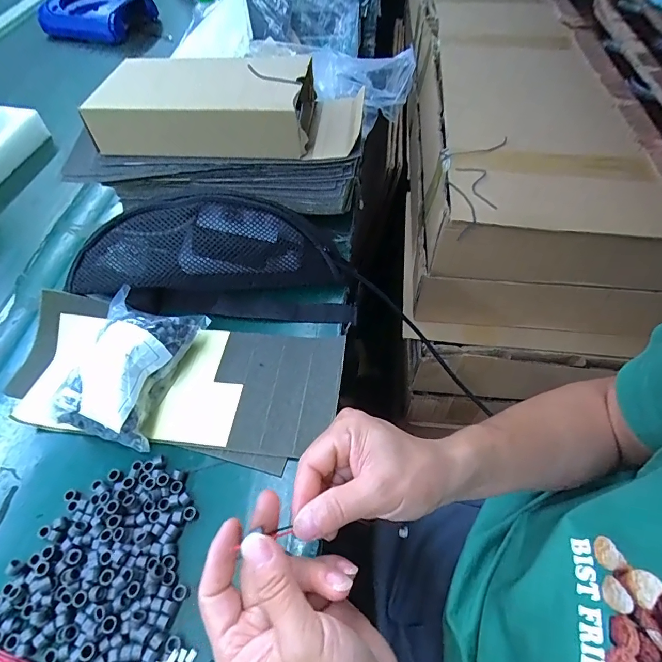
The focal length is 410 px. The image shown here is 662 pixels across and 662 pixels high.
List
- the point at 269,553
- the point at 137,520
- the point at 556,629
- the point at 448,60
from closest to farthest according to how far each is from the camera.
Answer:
the point at 269,553, the point at 556,629, the point at 137,520, the point at 448,60

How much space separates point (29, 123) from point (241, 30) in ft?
1.176

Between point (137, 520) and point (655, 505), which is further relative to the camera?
point (137, 520)

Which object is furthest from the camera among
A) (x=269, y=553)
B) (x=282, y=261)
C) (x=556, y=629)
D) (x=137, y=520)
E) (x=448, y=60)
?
(x=448, y=60)

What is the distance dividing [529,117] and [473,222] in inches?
19.64

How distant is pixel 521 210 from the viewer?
1.529 feet

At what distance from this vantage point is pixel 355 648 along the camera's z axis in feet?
0.670

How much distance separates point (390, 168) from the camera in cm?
83.5

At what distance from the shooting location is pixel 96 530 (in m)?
0.318

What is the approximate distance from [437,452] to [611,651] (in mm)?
152

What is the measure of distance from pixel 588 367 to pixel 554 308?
0.101 metres

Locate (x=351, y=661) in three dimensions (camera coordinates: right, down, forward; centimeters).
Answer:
(1.0, 16.1, 19.9)

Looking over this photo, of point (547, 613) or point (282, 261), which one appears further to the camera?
point (282, 261)

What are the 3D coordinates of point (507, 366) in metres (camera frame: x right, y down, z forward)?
(0.267, 0.053, 0.618)

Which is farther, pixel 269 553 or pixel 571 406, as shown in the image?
pixel 571 406

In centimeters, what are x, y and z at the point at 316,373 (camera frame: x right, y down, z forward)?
(-1.4, 4.1, 39.0)

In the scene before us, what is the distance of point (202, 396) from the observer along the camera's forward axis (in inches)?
15.28

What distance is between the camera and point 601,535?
0.269 meters

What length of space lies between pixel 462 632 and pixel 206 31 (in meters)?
0.827

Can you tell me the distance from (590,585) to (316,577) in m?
0.186

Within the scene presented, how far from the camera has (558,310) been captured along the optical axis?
0.590 metres

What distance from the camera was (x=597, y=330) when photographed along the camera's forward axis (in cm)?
61.5

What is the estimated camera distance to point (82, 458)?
360 mm
